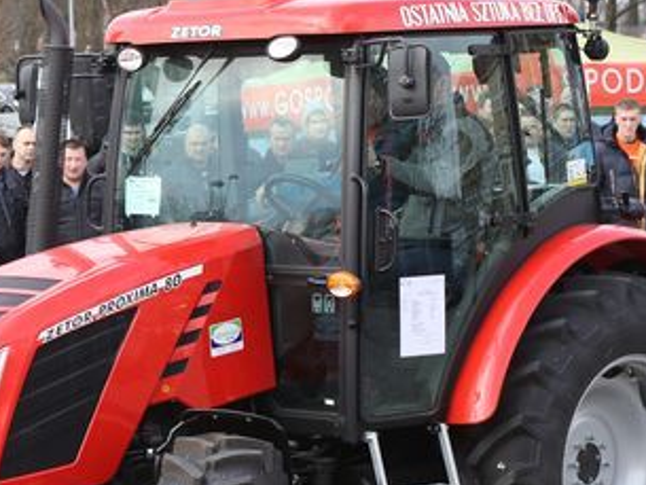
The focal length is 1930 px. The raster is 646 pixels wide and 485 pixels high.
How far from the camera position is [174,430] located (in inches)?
262

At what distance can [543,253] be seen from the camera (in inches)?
307

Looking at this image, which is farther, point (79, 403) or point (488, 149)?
point (488, 149)

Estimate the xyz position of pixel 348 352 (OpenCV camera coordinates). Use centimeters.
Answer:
(9, 40, 701)

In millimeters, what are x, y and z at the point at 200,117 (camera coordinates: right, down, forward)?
(-468, -475, 7373)

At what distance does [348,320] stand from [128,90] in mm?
1338

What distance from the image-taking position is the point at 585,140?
8.26m

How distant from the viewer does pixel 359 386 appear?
706 centimetres

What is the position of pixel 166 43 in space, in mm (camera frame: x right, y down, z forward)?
(-598, -759, 7389)

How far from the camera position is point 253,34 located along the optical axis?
7.18 metres

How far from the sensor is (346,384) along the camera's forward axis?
7.03 metres

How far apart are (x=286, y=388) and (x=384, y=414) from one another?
37cm

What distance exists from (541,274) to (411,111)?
1.25 metres

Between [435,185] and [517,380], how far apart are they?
0.82m

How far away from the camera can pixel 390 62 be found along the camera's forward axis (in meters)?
6.81

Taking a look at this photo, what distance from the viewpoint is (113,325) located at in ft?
21.4

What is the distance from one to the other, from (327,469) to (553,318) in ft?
3.63

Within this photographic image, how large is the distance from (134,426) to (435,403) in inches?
50.3

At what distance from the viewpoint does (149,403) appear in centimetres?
665
